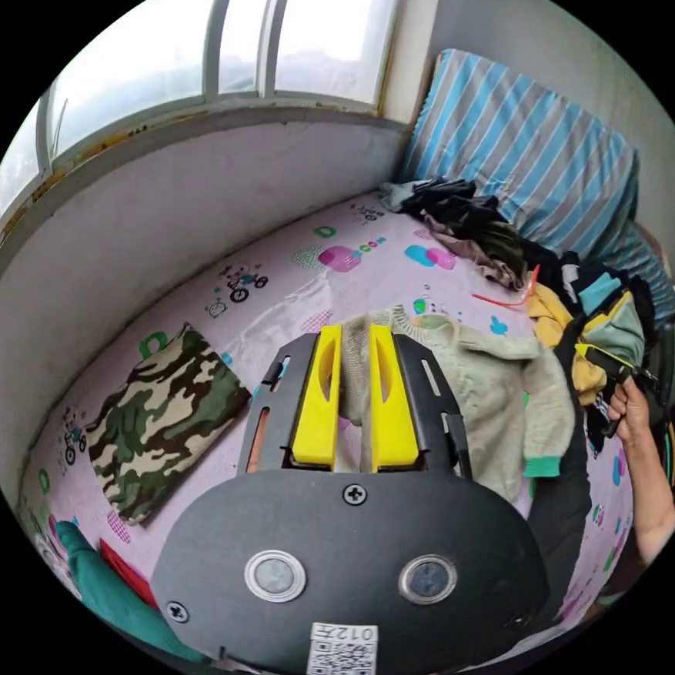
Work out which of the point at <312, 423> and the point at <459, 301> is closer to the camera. The point at <312, 423>.
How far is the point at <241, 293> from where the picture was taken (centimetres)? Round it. 58 centimetres.
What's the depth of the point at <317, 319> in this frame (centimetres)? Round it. 55 centimetres.
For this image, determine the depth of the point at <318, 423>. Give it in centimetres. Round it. 7 centimetres.
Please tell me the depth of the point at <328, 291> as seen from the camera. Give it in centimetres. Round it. 61 centimetres.
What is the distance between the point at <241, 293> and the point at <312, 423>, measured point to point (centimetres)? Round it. 60 centimetres.
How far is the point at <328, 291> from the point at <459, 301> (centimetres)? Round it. 43 centimetres.
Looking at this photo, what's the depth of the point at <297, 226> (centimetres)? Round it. 80 centimetres.
